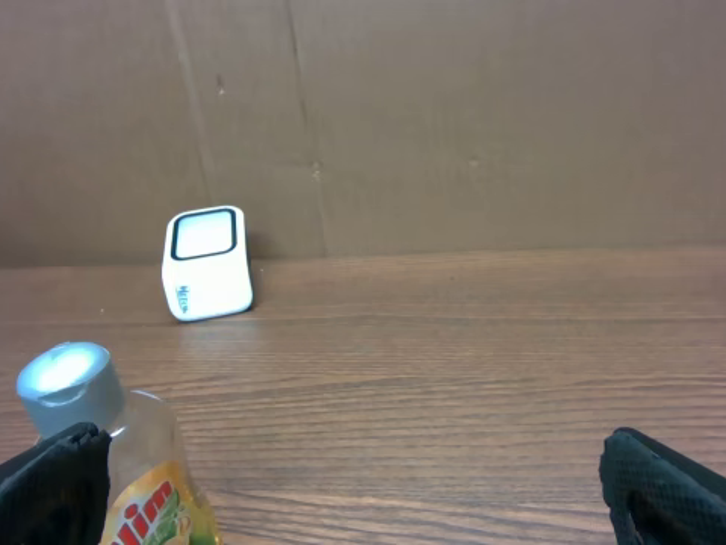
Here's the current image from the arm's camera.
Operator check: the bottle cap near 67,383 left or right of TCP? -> left
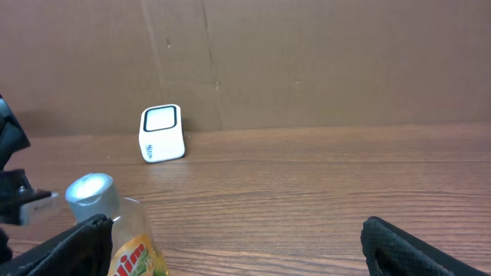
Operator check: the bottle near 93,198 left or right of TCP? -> left
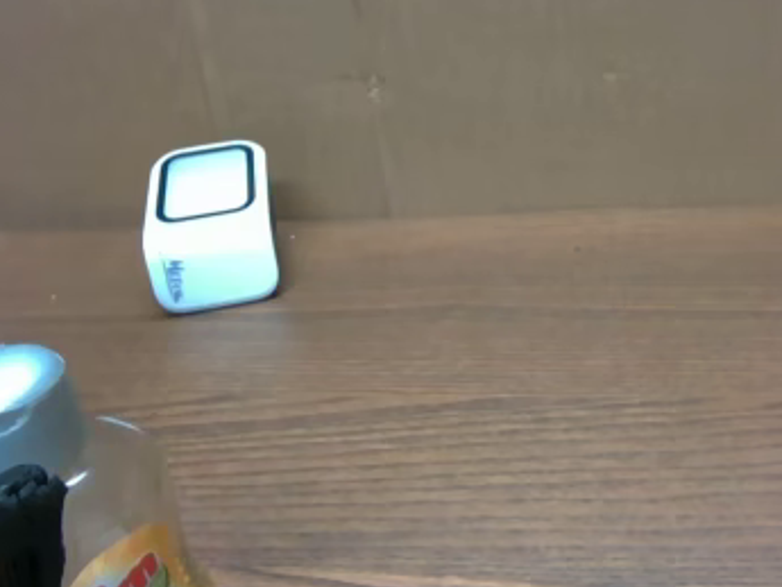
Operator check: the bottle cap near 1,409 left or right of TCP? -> left
